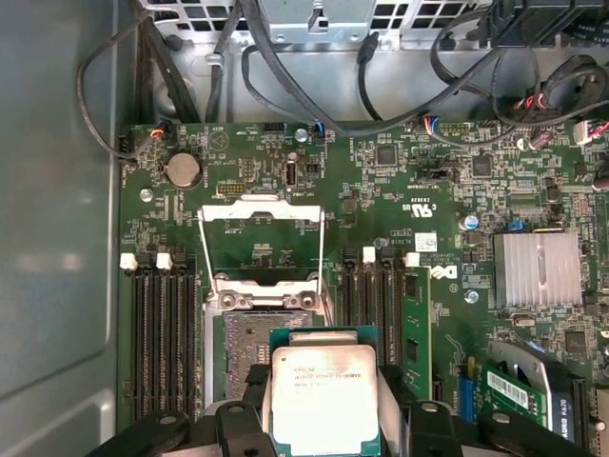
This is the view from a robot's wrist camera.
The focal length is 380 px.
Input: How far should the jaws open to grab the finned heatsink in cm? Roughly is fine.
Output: 5 cm
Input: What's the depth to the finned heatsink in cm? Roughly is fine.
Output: 21 cm
